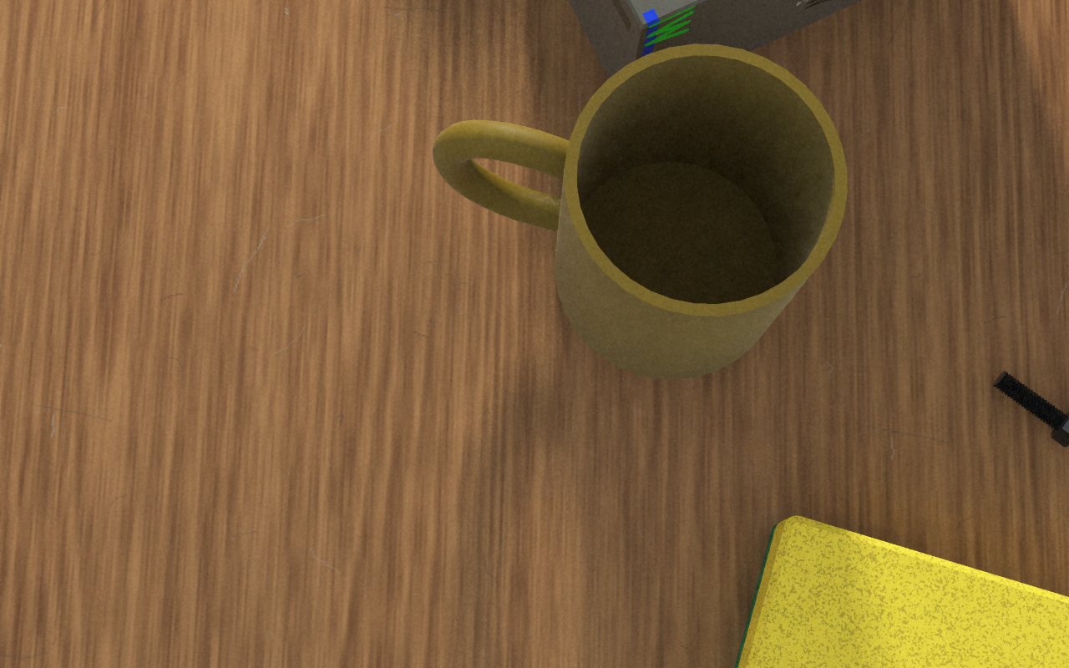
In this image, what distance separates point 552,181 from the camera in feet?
1.534

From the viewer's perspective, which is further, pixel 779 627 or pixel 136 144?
pixel 136 144

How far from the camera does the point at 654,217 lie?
462 millimetres

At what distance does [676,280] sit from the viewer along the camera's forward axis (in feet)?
1.502

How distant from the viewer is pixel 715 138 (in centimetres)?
43.8

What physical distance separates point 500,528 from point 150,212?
0.462 ft

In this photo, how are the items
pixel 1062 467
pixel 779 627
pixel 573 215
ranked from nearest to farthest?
pixel 573 215, pixel 779 627, pixel 1062 467

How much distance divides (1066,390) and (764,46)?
137 millimetres

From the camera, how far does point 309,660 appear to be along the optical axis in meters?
0.439

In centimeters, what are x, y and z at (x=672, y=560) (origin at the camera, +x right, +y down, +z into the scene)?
(4.0, 6.5, 44.6)

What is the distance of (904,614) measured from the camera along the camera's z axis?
1.374 feet

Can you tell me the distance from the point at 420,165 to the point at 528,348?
65 mm

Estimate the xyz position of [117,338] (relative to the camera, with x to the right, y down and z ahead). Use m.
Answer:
(-0.123, 0.001, 0.456)

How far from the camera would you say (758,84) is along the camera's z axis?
15.35 inches

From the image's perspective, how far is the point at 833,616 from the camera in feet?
1.373

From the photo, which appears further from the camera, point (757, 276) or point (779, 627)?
point (757, 276)

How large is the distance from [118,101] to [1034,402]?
0.941 feet

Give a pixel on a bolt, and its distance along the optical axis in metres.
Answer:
[1036, 406], 0.449 metres
